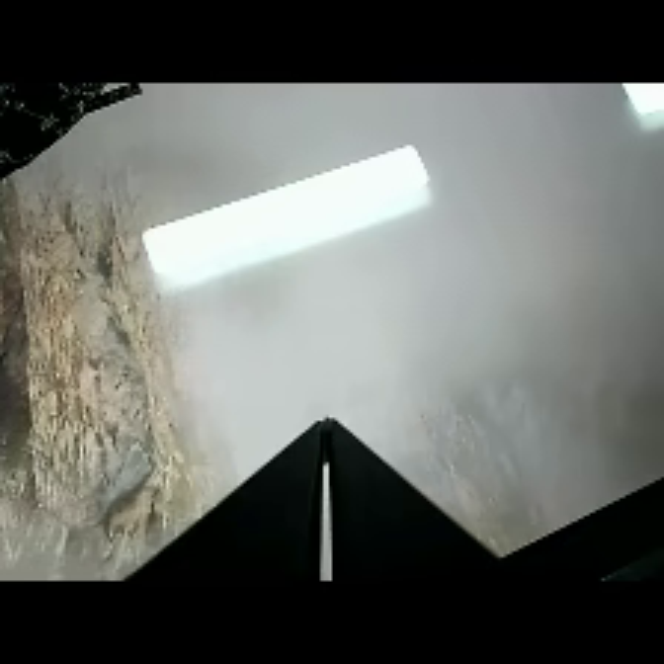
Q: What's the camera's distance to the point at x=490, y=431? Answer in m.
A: About 0.472 meters.
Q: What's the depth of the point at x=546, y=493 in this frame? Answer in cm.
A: About 46.7 centimeters.
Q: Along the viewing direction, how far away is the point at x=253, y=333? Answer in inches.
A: About 18.4 inches.
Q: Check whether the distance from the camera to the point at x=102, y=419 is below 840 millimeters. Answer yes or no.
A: Yes.
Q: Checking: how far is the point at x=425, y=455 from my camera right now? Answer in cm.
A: About 46.4 centimeters.
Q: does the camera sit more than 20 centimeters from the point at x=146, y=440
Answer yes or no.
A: Yes.
